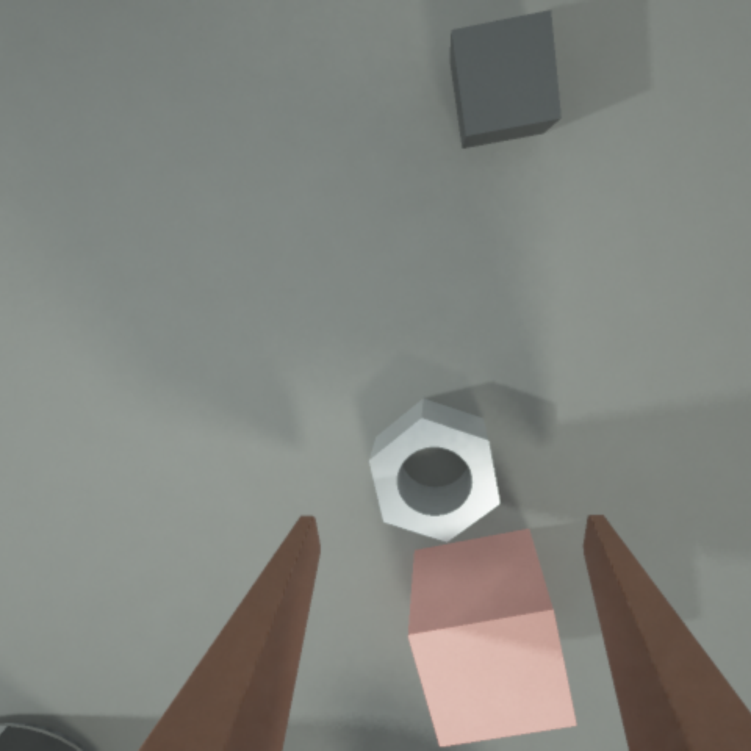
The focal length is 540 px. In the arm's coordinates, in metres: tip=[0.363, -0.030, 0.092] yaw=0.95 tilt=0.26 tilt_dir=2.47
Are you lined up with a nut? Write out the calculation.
Nut: at (424, 501)
Going straight down, the gripper lands at: (448, 481)
Error right in the picture ≈ -0.007 m
Error up in the picture ≈ -0.001 m
Picture right, in the arm's axes = (cos(yaw), sin(yaw)) = (cos(0.95), sin(0.95)) = (0.582, 0.813)
Picture up, in the arm's axes = (-sin(yaw), cos(yaw)) = (-0.813, 0.582)
Move = error right × picture right + error up × picture up = -0.007 × (0.582, 0.813) + (-0.001) × (-0.813, 0.582) = (-0.003, -0.006) m
Target = tip + move = (0.363, -0.030) + (-0.003, -0.006) = (0.360, -0.036) m
Length of the move = √((-0.003)² + (-0.006)²) = 0.007 m
Lined up (within 0.02 m)? 0.007 < 0.02, so yes
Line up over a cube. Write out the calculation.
Cube: at (504, 79)
Going straight down, the gripper lands at: (448, 481)
Error right in the picture ≈ 0.014 m
Error up in the picture ≈ 0.105 m
Picture right, in the arm's axes = (cos(yaw), sin(yaw)) = (cos(0.95), sin(0.95)) = (0.582, 0.813)
Picture up, in the arm's axes = (-sin(yaw), cos(yaw)) = (-0.813, 0.582)
Move = error right × picture right + error up × picture up = 0.014 × (0.582, 0.813) + 0.105 × (-0.813, 0.582) = (-0.077, 0.072) m
Target = tip + move = (0.363, -0.030) + (-0.077, 0.072) = (0.286, 0.042) m
Length of the move = √((-0.077)² + 0.072²) = 0.105 m
Lined up before moving (within 0.02 m)? 0.105 ≥ 0.02, so no
